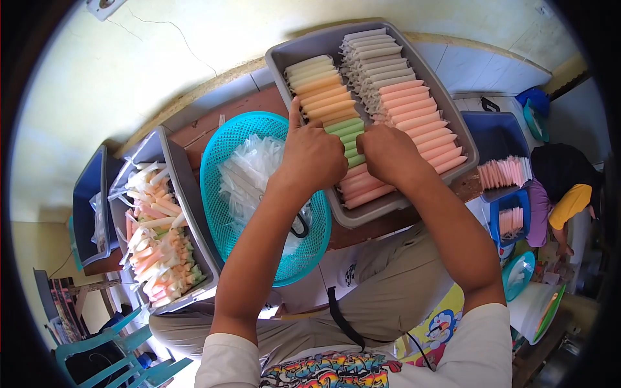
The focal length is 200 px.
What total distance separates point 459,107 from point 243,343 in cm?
114.0

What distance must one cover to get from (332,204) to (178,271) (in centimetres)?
38.6

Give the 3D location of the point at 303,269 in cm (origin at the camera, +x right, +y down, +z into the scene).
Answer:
(-1.7, 11.5, 32.6)

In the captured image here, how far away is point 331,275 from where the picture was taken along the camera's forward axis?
27.74 inches

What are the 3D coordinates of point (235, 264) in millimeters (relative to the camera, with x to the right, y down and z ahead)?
(-104, 83, 239)

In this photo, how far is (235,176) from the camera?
385 mm

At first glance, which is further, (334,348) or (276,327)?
(276,327)

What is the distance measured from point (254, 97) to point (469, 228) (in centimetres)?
52.9

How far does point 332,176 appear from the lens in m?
0.262

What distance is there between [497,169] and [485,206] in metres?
0.179

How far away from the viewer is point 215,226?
1.139ft

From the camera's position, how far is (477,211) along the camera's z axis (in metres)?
0.655

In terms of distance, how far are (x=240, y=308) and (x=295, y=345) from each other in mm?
237

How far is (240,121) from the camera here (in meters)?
0.337

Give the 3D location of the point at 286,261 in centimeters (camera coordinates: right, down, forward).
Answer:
(-5.2, 11.7, 37.2)

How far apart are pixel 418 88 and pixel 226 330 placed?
1.798 ft

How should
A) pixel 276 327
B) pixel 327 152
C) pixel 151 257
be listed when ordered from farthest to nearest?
pixel 276 327 → pixel 151 257 → pixel 327 152

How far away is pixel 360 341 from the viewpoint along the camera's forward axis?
35.8 centimetres

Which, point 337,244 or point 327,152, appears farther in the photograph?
point 337,244

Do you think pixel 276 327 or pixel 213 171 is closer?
pixel 213 171

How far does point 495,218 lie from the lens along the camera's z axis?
1.939ft

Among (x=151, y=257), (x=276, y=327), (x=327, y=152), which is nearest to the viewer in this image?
(x=327, y=152)

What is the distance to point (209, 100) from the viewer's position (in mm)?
433
